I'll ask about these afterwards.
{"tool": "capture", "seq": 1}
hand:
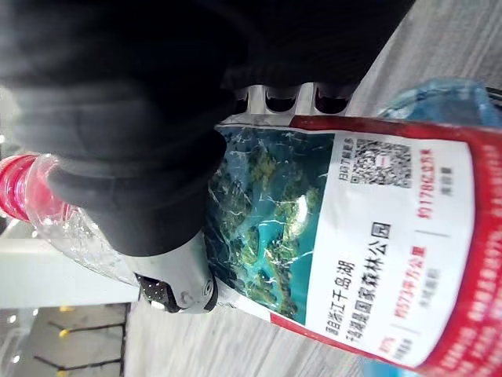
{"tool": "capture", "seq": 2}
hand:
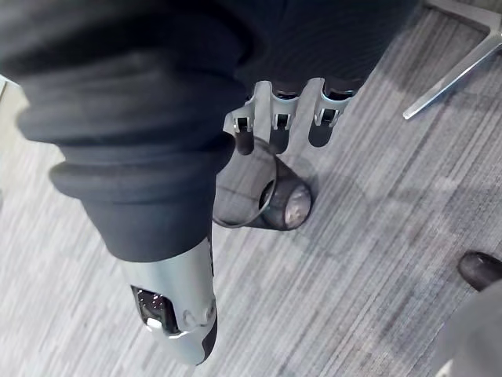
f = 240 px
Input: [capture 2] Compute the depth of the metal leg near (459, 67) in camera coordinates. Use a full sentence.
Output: The distance between the lens and the metal leg near (459, 67) is 53.2 cm.
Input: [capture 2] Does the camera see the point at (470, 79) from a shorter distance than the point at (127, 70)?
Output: Nope.
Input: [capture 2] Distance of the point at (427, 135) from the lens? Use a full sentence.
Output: In camera coordinates, the point at (427, 135) has a depth of 60.2 cm.
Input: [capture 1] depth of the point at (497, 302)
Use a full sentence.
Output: The point at (497, 302) lies at roughly 5.2 cm from the camera.
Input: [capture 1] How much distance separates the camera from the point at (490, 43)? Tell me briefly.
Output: The depth of the point at (490, 43) is 40.7 cm.
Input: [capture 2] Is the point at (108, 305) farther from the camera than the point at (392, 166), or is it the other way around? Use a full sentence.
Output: Comparing the point at (108, 305) with the point at (392, 166), the object at greater depth is the point at (108, 305).
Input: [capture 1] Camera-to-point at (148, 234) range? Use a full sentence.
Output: Relative to the camera, the point at (148, 234) sits at a depth of 6.3 cm.
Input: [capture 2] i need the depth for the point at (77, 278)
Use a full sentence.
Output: From the look of it, the point at (77, 278) is 149.9 cm from the camera.
